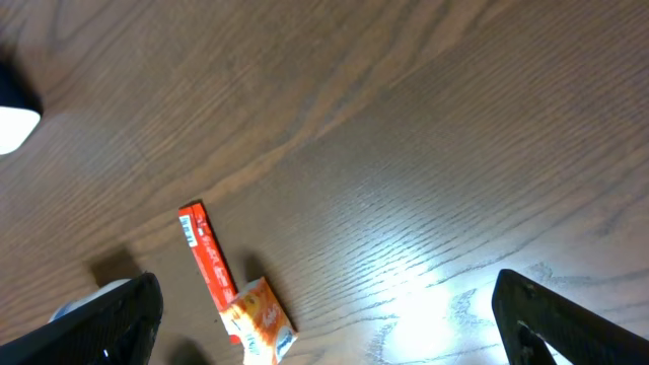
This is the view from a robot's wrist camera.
Question: How far are the gripper fingertips from the red packet @ x=201, y=238?
a) 60.1 centimeters
b) 27.3 centimeters
c) 12.4 centimeters
Answer: b

